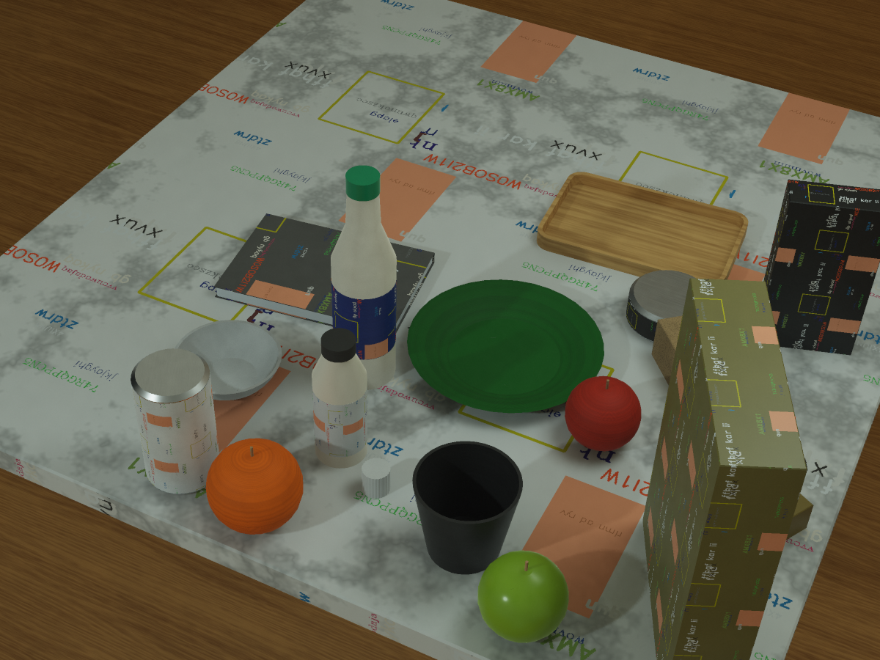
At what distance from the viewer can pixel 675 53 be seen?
3.234 meters

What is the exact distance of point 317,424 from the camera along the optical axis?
4.044ft

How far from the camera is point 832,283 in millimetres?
1332

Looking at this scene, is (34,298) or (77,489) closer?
(77,489)

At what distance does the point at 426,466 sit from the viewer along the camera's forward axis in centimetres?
116.1

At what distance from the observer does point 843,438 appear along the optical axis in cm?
130.2

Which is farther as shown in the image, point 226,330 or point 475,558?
point 226,330

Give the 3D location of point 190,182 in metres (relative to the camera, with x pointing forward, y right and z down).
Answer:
(1.573, -0.283, -0.167)

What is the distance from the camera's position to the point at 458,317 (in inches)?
55.13

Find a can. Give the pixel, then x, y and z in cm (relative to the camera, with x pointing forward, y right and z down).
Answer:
(175, 419), at (116.0, -22.1, 7.5)

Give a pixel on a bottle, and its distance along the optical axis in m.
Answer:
(339, 401), 1.199 m

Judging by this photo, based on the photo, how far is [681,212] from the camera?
1.553 metres

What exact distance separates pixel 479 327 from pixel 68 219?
476 millimetres

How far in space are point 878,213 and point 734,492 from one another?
18.49 inches

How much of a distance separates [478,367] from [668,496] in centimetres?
31.6

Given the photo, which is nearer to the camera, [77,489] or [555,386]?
[77,489]

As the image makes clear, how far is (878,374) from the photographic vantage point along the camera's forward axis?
4.493 ft

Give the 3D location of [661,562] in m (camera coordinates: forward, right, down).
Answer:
(1.109, 0.177, 0.186)

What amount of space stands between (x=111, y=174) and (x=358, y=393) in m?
0.538
